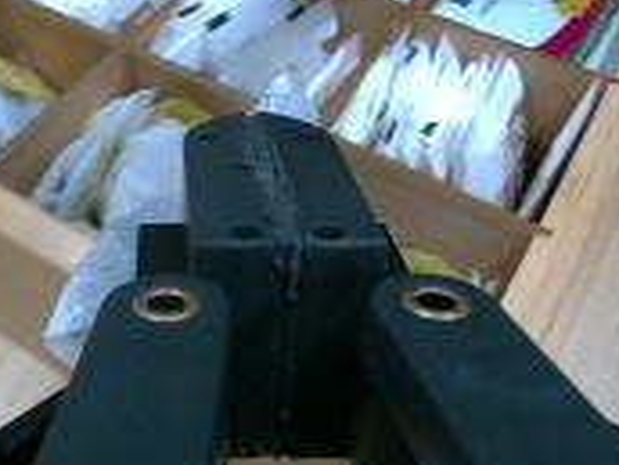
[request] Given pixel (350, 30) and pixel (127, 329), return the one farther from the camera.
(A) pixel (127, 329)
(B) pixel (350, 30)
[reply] (B)
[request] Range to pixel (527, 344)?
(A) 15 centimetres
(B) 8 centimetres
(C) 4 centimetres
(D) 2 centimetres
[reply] (B)
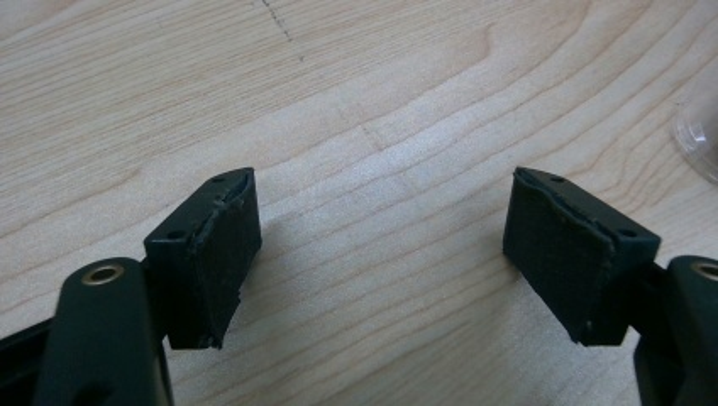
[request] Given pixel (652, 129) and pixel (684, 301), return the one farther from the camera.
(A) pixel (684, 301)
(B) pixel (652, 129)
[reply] (B)
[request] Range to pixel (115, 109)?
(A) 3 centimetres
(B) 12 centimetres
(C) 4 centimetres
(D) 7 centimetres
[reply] (B)
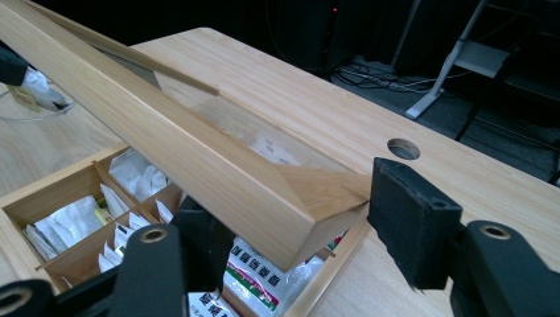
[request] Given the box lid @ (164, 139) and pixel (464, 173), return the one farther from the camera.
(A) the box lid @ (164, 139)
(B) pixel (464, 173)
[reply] (B)
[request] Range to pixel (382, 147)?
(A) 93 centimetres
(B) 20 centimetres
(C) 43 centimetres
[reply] (C)
